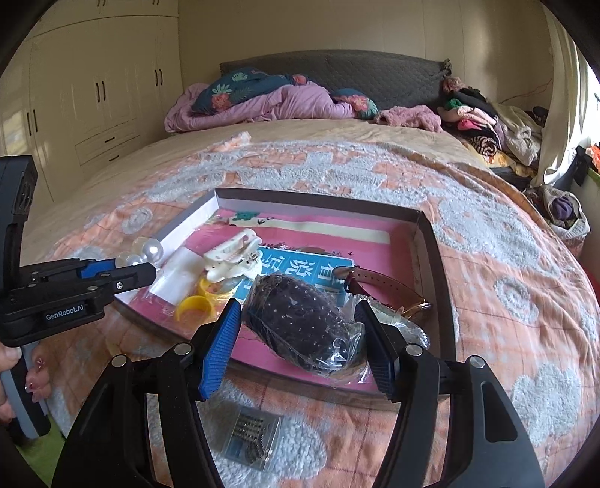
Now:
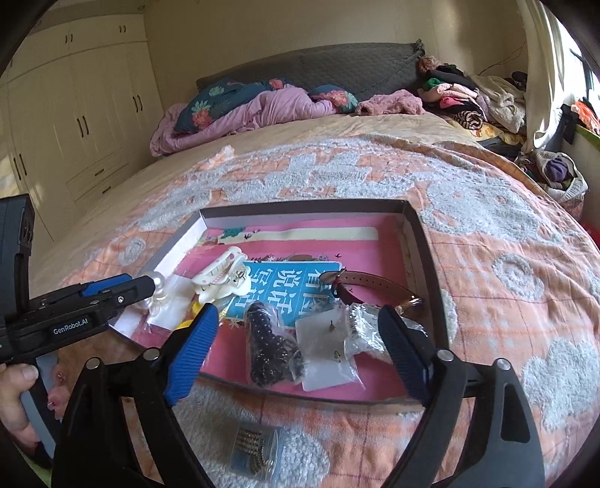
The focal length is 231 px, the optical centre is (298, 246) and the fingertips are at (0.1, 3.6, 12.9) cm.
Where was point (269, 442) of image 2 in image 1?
[271, 430]
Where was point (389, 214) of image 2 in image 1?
[403, 221]
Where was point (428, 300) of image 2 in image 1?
[436, 308]
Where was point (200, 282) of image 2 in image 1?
[213, 258]
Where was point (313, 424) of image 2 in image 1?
[314, 415]
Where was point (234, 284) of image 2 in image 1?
[246, 266]
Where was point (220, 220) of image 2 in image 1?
[234, 202]
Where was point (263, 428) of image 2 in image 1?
[264, 416]
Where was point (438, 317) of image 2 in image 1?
[445, 323]
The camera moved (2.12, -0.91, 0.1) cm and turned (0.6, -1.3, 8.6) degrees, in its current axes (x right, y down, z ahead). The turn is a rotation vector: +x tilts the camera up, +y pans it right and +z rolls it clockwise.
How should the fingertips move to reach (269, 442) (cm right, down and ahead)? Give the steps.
Match in image 1: (271, 430)
Lens distortion: too large to triangulate
Depth ≈ 10.6 cm
Right of the camera ≈ -1.8 cm
Down from the camera ≈ 12.4 cm
Offset = (right, down, depth) − fingertips = (-1.8, 12.4, 10.6) − (0.1, 3.6, 12.9) = (-1.9, 8.8, -2.3) cm
Between the fingers? no
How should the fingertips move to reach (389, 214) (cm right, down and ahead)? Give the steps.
Match in image 1: (403, 221)
Lens distortion: too large to triangulate
Depth ≈ 26.9 cm
Right of the camera ≈ 11.3 cm
Down from the camera ≈ -4.0 cm
Offset = (right, down, depth) − fingertips = (11.3, -4.0, 26.9) − (0.1, 3.6, 12.9) = (11.2, -7.6, 14.0) cm
Between the fingers? no
